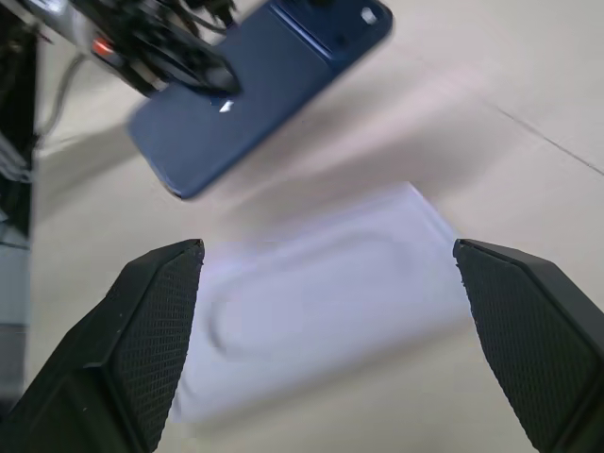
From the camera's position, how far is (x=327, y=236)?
0.827ft

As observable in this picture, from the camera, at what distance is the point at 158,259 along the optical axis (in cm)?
7.9

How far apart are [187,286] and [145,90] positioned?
19.2 cm

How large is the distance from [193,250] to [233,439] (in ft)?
0.428

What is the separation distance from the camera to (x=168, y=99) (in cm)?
22.7

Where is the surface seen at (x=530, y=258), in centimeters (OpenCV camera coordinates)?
(5.0, 0.7, 7.9)

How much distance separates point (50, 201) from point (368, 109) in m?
0.309

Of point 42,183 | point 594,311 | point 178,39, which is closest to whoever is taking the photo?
point 594,311

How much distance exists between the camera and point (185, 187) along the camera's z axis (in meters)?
0.212

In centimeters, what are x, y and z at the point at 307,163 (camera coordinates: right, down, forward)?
(0.9, -5.2, 30.8)

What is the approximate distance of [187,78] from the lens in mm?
217

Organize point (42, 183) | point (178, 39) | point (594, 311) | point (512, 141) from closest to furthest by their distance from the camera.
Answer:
point (594, 311) < point (178, 39) < point (512, 141) < point (42, 183)

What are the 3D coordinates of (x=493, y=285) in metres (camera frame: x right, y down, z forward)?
(0.044, 0.013, 0.083)

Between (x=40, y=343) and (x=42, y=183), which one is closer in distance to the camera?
(x=40, y=343)

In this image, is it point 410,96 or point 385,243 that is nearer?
point 385,243

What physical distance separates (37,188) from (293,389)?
1.093 ft

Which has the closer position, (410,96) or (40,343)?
(40,343)

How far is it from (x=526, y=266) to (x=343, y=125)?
0.902ft

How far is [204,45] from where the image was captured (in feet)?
0.684

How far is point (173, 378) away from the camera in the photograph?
0.250ft

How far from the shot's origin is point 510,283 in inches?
3.03

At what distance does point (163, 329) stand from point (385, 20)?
206 millimetres

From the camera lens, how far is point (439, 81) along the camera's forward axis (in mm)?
353
